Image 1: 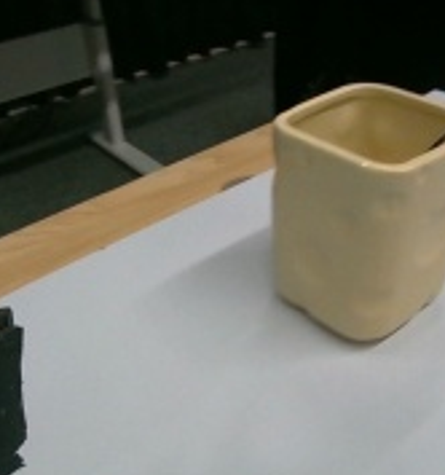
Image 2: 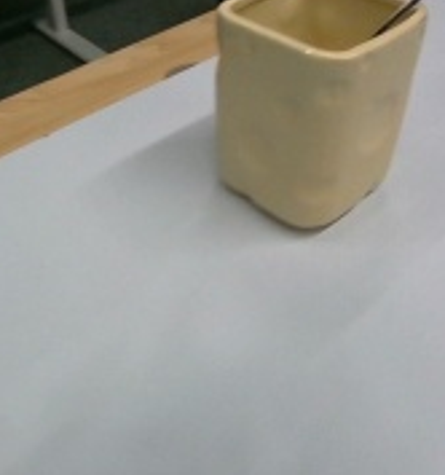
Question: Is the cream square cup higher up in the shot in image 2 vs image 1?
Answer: yes

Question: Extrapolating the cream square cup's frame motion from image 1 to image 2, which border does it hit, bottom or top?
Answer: top

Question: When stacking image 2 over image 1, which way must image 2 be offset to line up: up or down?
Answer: down

